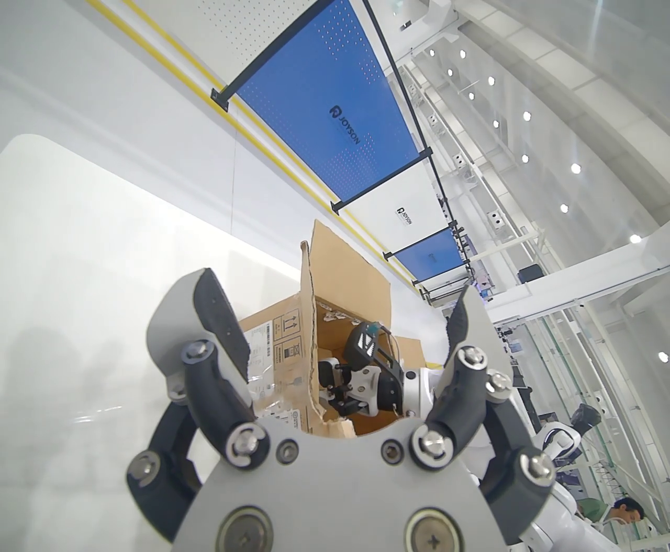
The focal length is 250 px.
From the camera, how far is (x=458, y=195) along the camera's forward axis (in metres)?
7.88

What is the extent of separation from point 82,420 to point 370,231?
325.2cm

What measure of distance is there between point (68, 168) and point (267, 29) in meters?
1.77

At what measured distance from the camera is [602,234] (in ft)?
19.52

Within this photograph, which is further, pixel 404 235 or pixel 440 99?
pixel 440 99

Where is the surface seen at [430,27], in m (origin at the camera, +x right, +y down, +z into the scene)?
(3.057, -8.546, 7.995)

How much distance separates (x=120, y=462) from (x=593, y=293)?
7.73m

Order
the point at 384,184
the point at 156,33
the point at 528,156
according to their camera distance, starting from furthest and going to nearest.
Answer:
the point at 528,156
the point at 384,184
the point at 156,33

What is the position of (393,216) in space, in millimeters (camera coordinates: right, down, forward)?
(668, -752, 3134)

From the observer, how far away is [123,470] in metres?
0.23

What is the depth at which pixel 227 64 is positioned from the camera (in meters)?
1.55

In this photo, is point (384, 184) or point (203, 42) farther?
point (384, 184)

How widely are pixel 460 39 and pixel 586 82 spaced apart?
16.274 feet

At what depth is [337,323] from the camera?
19.02 inches

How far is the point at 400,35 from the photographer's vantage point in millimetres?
7992

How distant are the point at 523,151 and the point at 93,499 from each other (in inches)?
400.27

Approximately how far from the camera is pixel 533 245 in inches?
272.19

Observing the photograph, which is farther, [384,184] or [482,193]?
[482,193]

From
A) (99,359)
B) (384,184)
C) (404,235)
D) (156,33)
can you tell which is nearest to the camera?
(99,359)

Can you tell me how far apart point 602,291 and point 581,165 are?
336.8 cm

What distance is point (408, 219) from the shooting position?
127.97 inches

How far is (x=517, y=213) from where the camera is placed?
745.8 centimetres

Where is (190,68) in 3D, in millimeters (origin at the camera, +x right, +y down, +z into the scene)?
(-1018, -1403, 1588)
